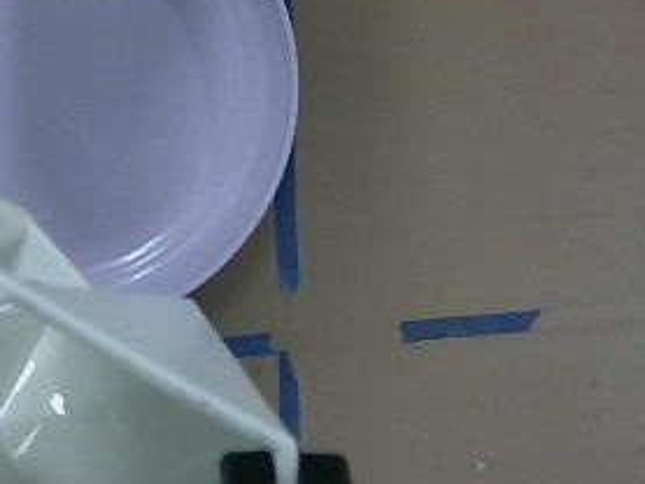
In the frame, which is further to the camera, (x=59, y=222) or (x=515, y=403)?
(x=515, y=403)

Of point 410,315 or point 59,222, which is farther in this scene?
point 410,315

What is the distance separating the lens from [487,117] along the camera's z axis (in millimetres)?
517

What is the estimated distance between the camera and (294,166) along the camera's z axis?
0.485m

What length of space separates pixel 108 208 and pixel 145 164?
0.080ft

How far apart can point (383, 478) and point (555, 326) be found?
0.112 meters

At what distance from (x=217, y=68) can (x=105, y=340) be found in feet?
0.979

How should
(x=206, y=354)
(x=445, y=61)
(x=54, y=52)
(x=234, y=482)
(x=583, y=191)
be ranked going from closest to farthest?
(x=234, y=482)
(x=206, y=354)
(x=54, y=52)
(x=445, y=61)
(x=583, y=191)

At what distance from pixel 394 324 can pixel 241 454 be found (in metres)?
0.361

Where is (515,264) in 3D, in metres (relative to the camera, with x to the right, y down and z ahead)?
(0.092, 0.010, 0.536)

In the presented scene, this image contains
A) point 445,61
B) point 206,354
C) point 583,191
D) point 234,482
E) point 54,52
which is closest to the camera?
point 234,482

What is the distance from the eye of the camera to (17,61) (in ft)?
1.401

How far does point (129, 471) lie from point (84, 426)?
13mm

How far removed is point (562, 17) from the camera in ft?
1.717

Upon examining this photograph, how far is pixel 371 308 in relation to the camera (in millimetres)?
511

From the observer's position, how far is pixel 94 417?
210mm

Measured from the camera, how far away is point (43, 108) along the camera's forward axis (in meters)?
0.435

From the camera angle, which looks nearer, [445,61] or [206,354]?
[206,354]

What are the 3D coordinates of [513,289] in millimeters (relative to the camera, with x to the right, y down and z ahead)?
(91, 22, 537)

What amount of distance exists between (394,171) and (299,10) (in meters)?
0.088

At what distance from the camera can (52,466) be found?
0.703 feet

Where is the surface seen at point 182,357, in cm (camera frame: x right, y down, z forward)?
(-2.3, 1.9, 18.1)

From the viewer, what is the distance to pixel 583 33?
52.9 centimetres
